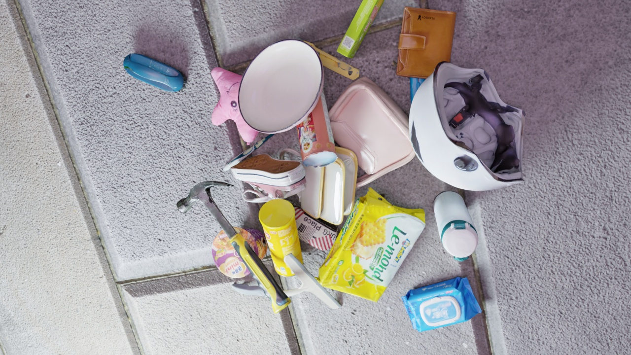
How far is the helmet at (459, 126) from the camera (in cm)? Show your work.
Opposite edges: (467, 68), (467, 190)
True span across the view ≈ 22.9 cm
Span in the image = 190 - 68 = 122 px
Focal length ≈ 450 px
Distance = focal length * true span / span in the image = 450 * 22.9 / 122 = 84.5 cm
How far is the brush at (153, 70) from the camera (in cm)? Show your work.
Opposite edges: (123, 60), (183, 86)
True span across the view ≈ 14.4 cm
Span in the image = sqrt((183 - 123)^2 + (86 - 60)^2) = 65 px
Distance = focal length * true span / span in the image = 450 * 14.4 / 65 = 99.7 cm
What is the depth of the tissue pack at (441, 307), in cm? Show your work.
Opposite edges: (408, 313), (474, 295)
True span across the view ≈ 15.3 cm
Span in the image = sqrt((474 - 408)^2 + (313 - 295)^2) = 68 px
Distance = focal length * true span / span in the image = 450 * 15.3 / 68 = 101.2 cm
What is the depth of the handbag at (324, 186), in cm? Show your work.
Opposite edges: (335, 146), (335, 225)
True span across the view ≈ 16.8 cm
Span in the image = 225 - 146 = 79 px
Distance = focal length * true span / span in the image = 450 * 16.8 / 79 = 95.7 cm
